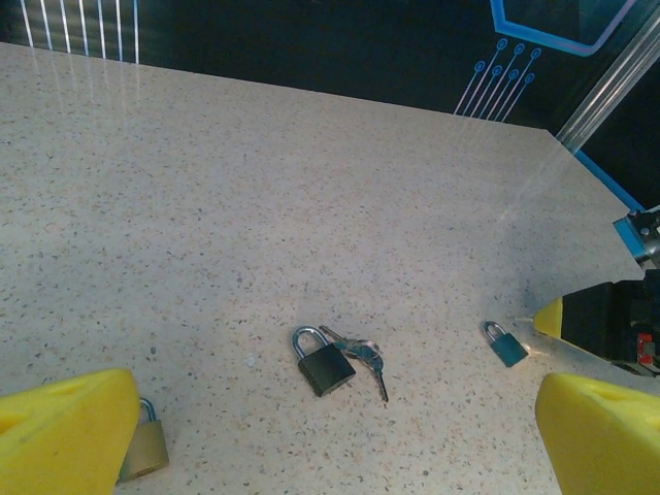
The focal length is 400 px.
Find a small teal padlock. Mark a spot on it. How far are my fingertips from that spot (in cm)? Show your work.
Where the fingertips would meet: at (335, 394), depth ~ 9.3 cm
Small teal padlock: at (507, 348), depth ~ 34.6 cm
Ahead = object depth - fingertip depth = 34.6 - 9.3 = 25.3 cm
Right of the fingertips ~ 15.3 cm
Down from the fingertips ~ 5.3 cm
Total distance = sqrt(ahead**2 + right**2 + down**2) = sqrt(25.3**2 + 15.3**2 + 5.3**2) = 30.0 cm
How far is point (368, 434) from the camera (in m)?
0.268
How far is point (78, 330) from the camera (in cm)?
25.9
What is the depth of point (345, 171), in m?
0.476
